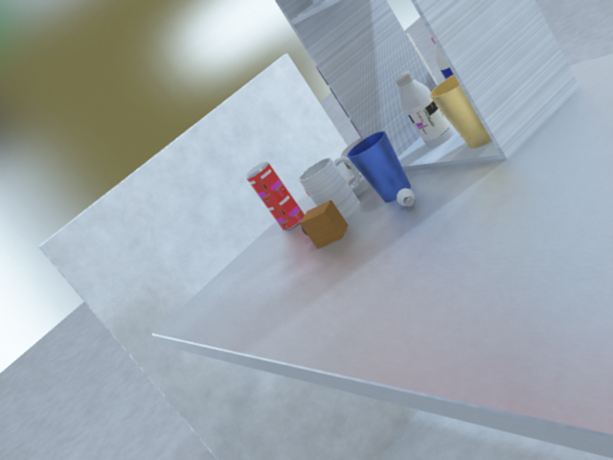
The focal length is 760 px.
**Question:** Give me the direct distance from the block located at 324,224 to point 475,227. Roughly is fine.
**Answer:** ~0.3 m

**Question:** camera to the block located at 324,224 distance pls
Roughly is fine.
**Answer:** It's about 1.3 m away.

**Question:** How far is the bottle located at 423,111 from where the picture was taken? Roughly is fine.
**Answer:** The depth is 1.3 m.

